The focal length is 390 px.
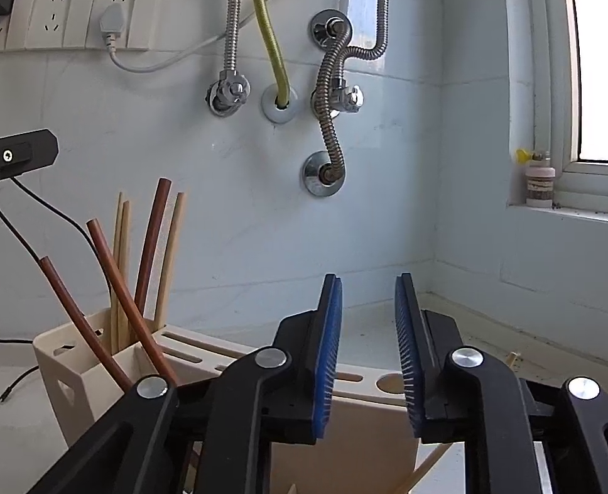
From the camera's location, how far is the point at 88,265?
0.439 meters

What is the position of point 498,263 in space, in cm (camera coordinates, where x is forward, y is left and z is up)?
(52.0, -28.4, -3.1)

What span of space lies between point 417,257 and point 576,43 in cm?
44.5

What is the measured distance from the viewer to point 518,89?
462 mm

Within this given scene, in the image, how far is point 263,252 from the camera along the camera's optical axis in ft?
1.738

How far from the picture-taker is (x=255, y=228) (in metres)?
0.517

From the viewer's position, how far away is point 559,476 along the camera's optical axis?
0.054 meters

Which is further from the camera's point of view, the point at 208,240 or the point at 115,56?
the point at 208,240

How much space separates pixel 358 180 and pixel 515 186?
0.764 feet

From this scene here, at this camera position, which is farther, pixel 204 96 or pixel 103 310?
pixel 204 96

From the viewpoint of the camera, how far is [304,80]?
0.491 metres

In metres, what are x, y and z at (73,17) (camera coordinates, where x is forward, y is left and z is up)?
(0.346, 0.295, 0.256)

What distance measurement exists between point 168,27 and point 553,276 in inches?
23.30

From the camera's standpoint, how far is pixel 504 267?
511mm

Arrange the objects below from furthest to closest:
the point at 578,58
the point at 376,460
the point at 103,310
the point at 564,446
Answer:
the point at 578,58 > the point at 103,310 > the point at 376,460 > the point at 564,446

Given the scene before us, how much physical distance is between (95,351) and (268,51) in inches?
15.94

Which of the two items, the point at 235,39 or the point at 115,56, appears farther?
the point at 235,39

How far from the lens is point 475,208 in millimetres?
553

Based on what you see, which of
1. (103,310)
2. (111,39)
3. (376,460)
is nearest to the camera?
(376,460)

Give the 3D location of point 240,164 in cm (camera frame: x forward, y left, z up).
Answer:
(48.8, 8.3, 10.4)

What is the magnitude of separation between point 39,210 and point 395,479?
46.4 centimetres

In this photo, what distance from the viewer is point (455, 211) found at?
0.593 meters

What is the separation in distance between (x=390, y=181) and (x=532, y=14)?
364mm
